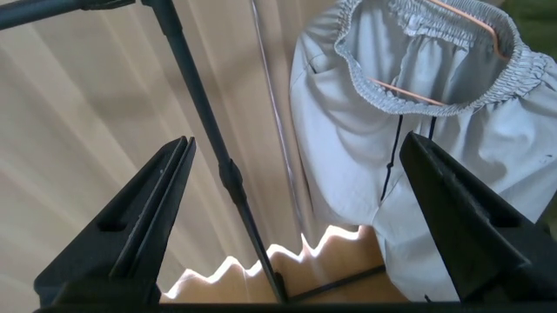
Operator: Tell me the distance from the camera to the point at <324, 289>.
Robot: The point at <324, 289> appears at a camera distance of 112.7 centimetres.
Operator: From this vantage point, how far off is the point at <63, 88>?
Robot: The scene depth at the point at <63, 88> is 62.6 centimetres.
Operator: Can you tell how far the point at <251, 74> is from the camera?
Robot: Relative to the camera, the point at <251, 74> sits at a depth of 68.5 centimetres.
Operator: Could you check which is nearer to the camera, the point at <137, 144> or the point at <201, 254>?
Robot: Of the point at <137, 144> and the point at <201, 254>, the camera is closer to the point at <137, 144>.
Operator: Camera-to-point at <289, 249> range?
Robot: In camera coordinates, the point at <289, 249> has a depth of 125.8 centimetres.
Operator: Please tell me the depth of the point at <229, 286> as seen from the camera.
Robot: The range from the camera to the point at <229, 286> is 121.6 centimetres.
